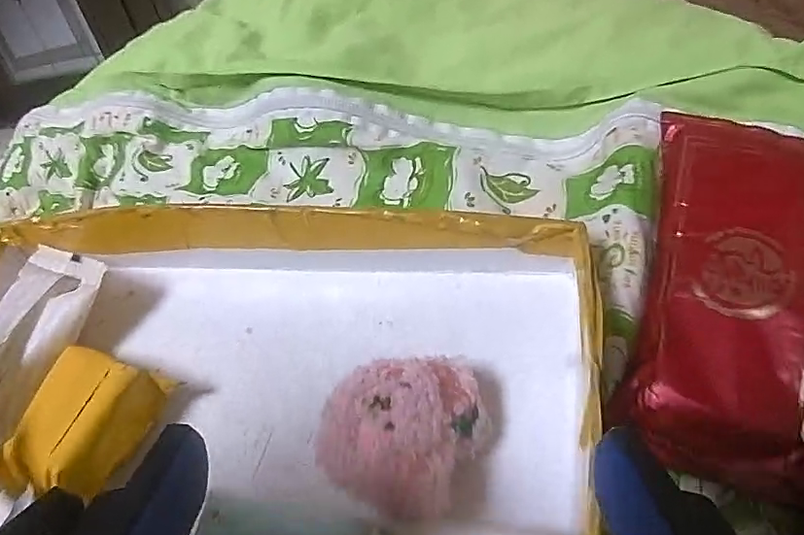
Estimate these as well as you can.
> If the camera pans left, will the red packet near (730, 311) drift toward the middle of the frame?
No.
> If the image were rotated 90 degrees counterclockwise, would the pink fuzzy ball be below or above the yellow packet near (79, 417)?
Above.
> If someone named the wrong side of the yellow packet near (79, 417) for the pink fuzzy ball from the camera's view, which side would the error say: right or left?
Left.
